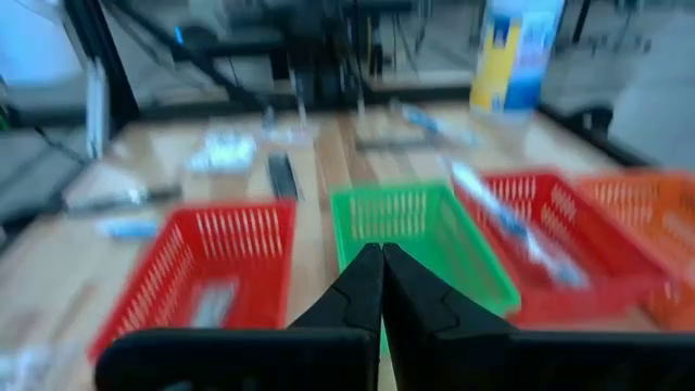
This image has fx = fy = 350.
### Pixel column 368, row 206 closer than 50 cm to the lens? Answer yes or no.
yes

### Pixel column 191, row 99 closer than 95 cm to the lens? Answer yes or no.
yes

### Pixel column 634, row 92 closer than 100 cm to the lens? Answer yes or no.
no

